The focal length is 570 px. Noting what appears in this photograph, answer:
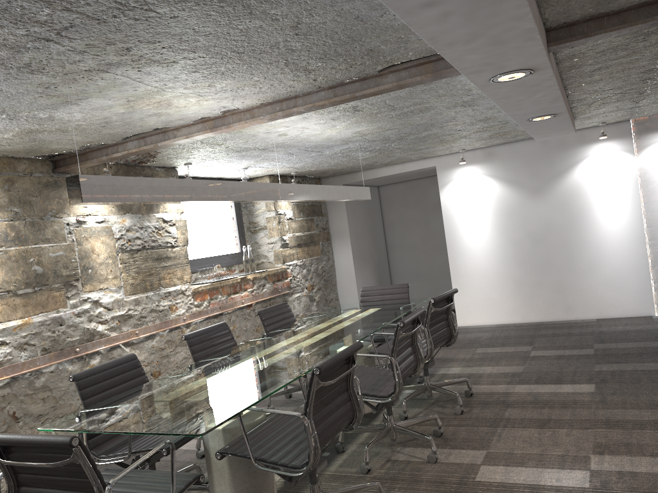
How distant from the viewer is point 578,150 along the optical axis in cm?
641

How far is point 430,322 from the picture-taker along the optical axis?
406 centimetres

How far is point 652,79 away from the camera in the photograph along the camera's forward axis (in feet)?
12.2

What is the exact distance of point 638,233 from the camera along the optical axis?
6.22 meters

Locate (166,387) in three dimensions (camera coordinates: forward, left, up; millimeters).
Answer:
(2913, 829, -721)

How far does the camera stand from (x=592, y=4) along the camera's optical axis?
233 centimetres

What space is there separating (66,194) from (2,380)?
1327 mm

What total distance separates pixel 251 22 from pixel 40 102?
1210 millimetres

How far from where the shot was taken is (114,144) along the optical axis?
3.71 meters

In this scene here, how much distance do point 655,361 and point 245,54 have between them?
160 inches

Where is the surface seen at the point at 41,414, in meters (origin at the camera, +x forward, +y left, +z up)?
(3.63, 1.83, -1.07)

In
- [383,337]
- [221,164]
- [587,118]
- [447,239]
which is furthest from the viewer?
[447,239]

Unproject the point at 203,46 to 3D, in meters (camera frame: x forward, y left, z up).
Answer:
(2.19, 0.48, 0.77)

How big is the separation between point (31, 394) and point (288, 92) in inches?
97.8

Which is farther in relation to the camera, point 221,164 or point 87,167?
point 221,164

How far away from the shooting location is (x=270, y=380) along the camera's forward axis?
274 cm

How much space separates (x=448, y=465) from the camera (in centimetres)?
318

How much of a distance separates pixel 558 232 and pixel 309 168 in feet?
9.71

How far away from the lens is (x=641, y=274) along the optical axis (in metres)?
6.24

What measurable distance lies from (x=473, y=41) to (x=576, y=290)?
511cm

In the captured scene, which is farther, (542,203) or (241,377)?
(542,203)

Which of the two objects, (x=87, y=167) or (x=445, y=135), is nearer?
(x=87, y=167)

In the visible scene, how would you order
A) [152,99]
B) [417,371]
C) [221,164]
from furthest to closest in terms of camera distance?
[221,164] → [417,371] → [152,99]
